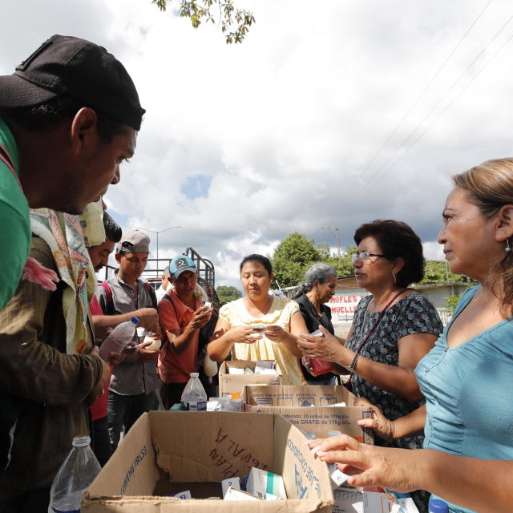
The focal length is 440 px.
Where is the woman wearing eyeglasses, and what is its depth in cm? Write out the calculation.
Pixel: (385, 323)
Opposite edges: (381, 442), (388, 220)
Span in pixels = sqrt((388 - 381)^2 + (442 - 220)^2) = 222 px
Real span: about 74.4 cm
Distance from the camera = focal length * real span / span in pixels = 440 * 74.4 / 222 = 147.5 cm
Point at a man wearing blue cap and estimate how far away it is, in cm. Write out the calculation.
Pixel: (180, 329)
Opposite edges: (169, 407), (187, 256)
Span in pixels = sqrt((187 - 169)^2 + (407 - 256)^2) = 152 px
Real span: about 77.2 cm
Distance from the camera = focal length * real span / span in pixels = 440 * 77.2 / 152 = 223.5 cm
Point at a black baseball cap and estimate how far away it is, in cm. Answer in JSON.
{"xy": [62, 80], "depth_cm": 70.9}
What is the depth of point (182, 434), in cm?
96.4
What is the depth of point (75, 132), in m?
0.71
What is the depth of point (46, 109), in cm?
69.7
